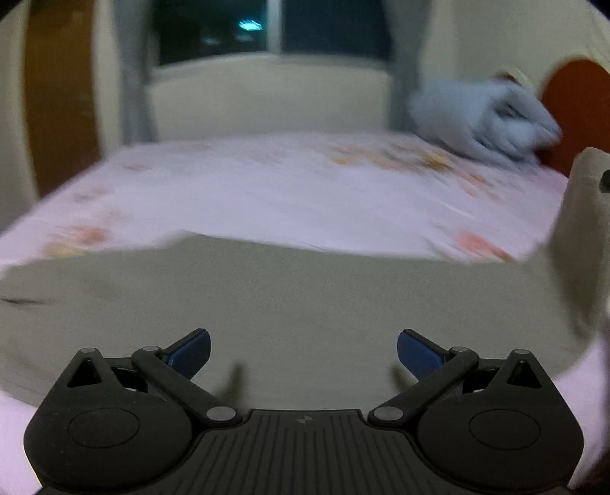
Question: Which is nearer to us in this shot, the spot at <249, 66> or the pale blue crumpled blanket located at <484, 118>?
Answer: The pale blue crumpled blanket located at <484, 118>.

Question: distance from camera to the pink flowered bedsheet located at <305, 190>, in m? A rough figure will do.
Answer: Around 0.53 m.

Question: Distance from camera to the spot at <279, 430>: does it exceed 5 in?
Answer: Nope.

